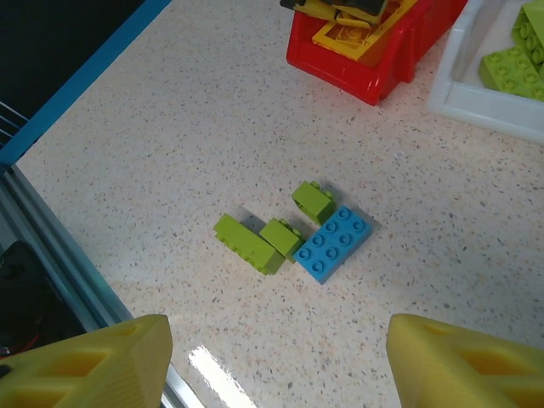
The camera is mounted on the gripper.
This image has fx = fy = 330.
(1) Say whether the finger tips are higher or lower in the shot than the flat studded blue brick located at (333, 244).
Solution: lower
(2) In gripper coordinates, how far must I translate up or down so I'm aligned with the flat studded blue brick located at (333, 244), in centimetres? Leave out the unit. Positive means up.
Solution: -7.9
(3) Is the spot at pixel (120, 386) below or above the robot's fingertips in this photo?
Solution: below
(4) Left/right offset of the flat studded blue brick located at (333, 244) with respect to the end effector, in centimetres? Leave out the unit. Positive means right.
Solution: 4.8
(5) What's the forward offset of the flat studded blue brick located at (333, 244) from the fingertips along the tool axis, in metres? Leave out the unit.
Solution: 0.168
